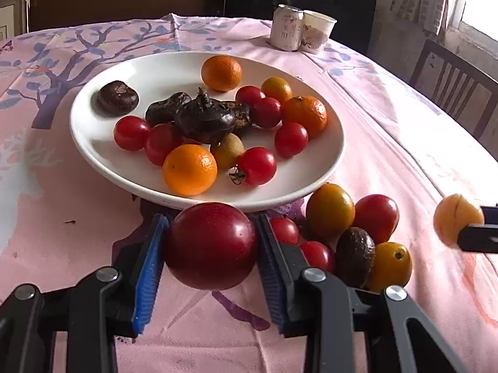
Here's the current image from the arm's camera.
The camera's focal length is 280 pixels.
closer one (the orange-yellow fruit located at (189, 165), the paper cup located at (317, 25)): orange-yellow fruit
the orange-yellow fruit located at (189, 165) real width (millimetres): 36
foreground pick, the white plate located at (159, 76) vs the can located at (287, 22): white plate
